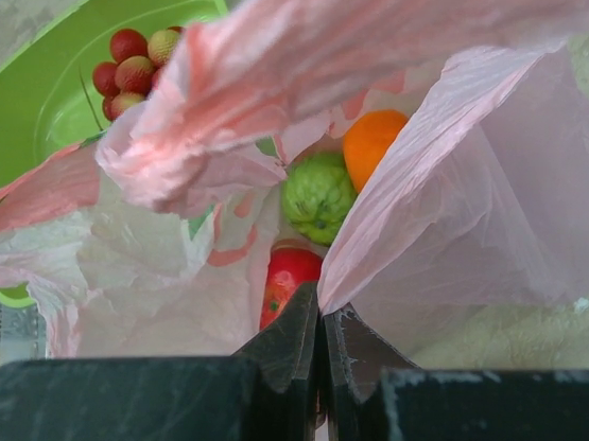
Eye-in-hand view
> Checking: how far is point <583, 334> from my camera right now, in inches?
12.2
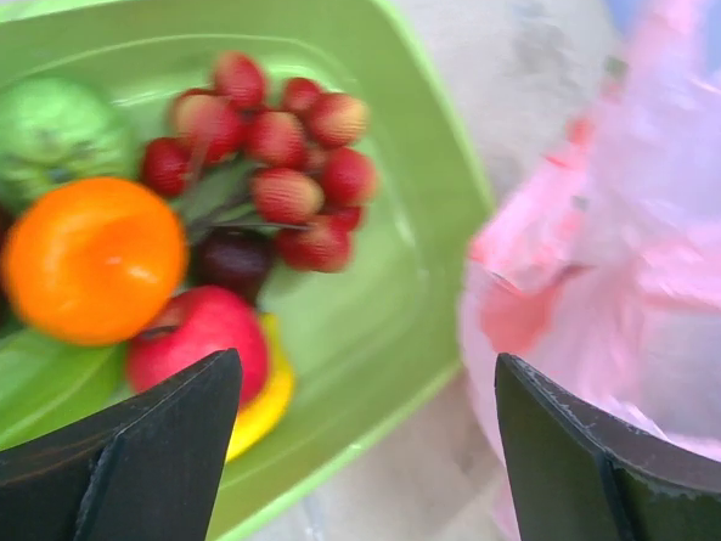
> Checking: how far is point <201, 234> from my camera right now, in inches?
12.6
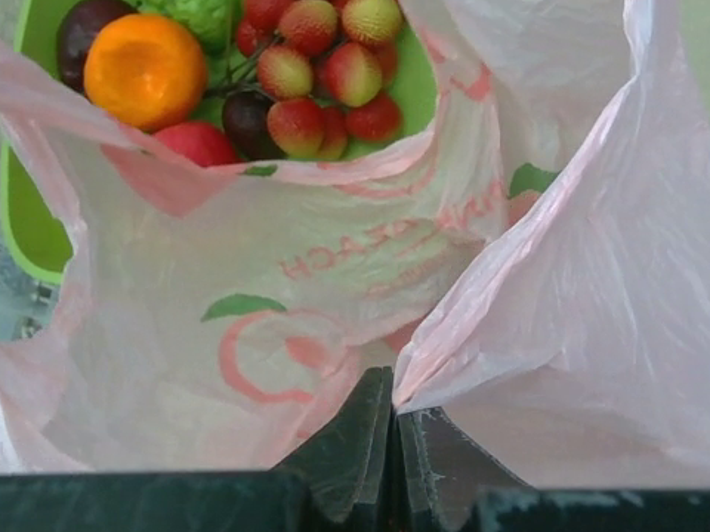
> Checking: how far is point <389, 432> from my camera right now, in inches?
4.0
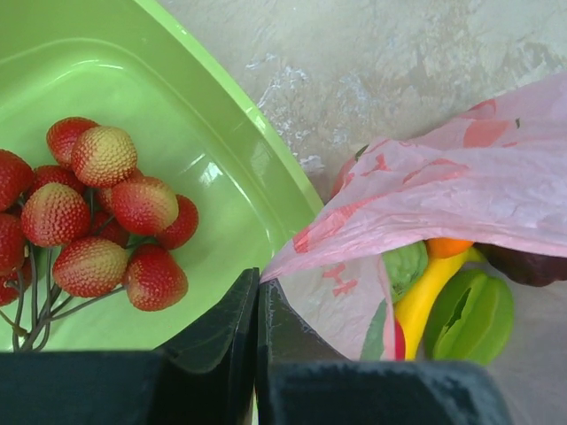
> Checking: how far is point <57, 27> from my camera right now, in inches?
9.3
